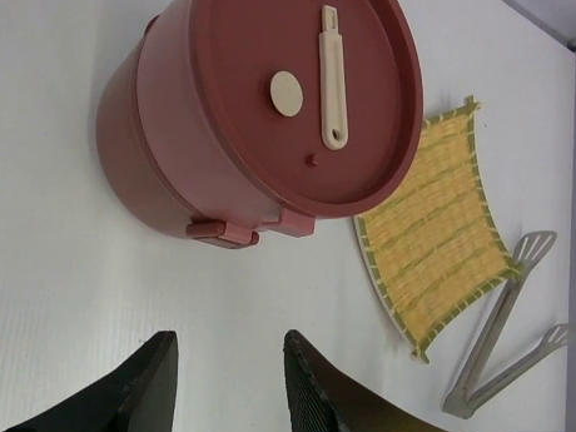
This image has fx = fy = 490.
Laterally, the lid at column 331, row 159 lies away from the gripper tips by 52 mm right.
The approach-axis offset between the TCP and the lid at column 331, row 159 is 126 mm.
